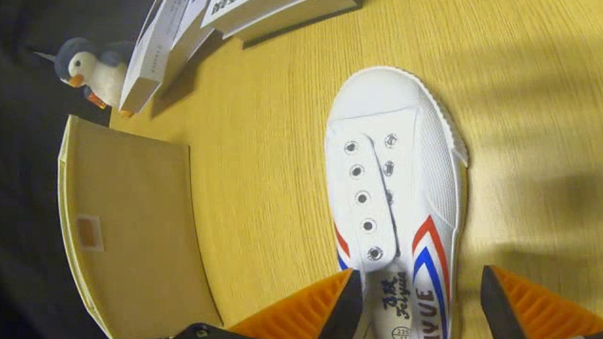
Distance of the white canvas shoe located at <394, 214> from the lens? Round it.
The depth is 17 cm.
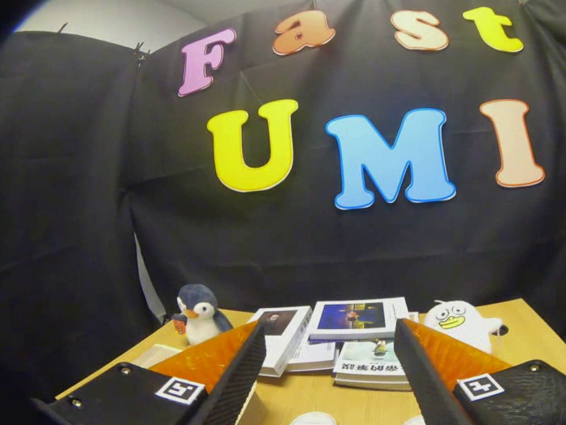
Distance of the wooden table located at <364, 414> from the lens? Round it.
The depth is 35 cm.
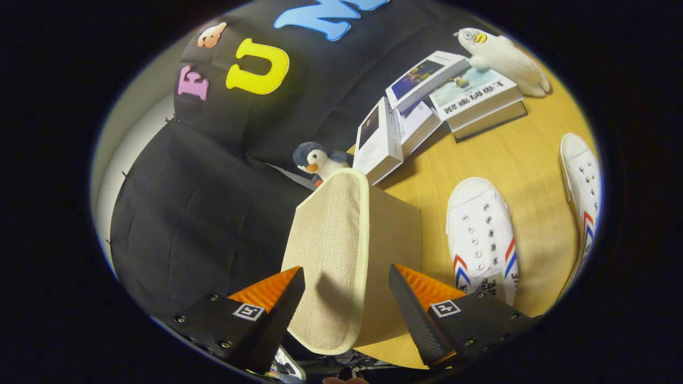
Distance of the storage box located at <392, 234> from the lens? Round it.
The depth is 22 cm.
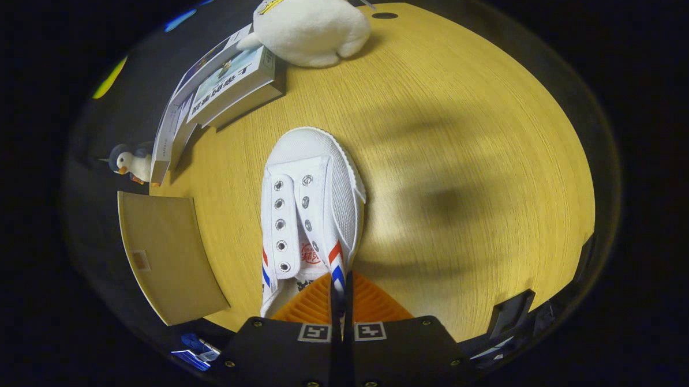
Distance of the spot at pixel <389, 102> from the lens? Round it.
The depth is 19 cm.
